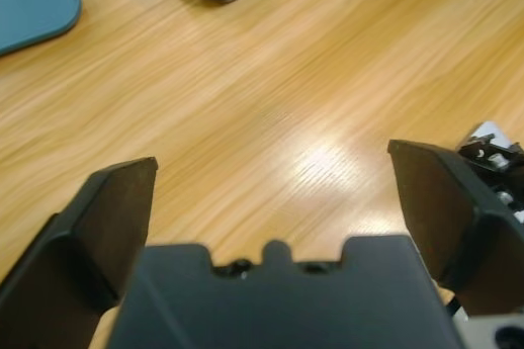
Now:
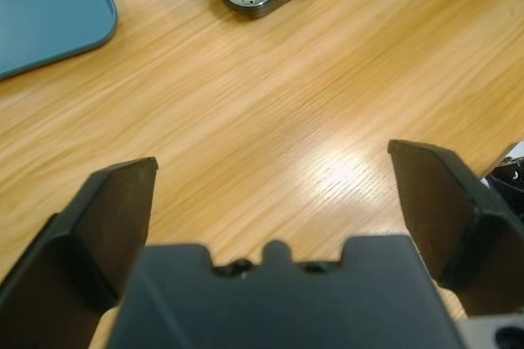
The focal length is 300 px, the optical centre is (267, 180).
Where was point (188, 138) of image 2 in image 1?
[159, 124]
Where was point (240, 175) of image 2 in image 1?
[213, 161]
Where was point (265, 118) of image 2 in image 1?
[237, 104]
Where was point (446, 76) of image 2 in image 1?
[414, 59]
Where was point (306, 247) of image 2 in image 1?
[282, 230]
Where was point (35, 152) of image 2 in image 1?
[0, 143]
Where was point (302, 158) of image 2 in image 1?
[276, 142]
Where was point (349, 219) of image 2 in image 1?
[323, 200]
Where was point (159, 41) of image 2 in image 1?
[126, 28]
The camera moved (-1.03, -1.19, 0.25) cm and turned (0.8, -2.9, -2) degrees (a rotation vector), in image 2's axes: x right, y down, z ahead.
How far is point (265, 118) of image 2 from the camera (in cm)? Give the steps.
Same point in image 1: (237, 104)
Lens distortion: small
With the camera's turn undone = (237, 104) rotated by (-0.8, 2.9, 2) degrees = (255, 108)
Disparity in x = 255 - 265 = -10 px
Pixels from centre = 255 - 267 = -12 px
Depth = (focal length * move right - pixels from centre * move ahead) / disparity = (300 * (-1.03) - (-12) * 0.25) / (-10) = (-309 - (-3)) / (-10) = -306 / (-10) = 30.6 cm
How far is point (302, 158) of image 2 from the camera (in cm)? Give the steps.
Same point in image 1: (276, 142)
Lens distortion: small
With the camera's turn undone = (276, 142) rotated by (-0.8, 2.9, 2) degrees = (292, 147)
Disparity in y = 147 - 158 = -11 px
Pixels from centre = 147 - 180 = -33 px
Depth = (focal length * move down - pixels from centre * move ahead) / disparity = (300 * (-1.19) - (-33) * 0.25) / (-11) = (-357 - (-8.25)) / (-11) = -348.75 / (-11) = 31.7 cm
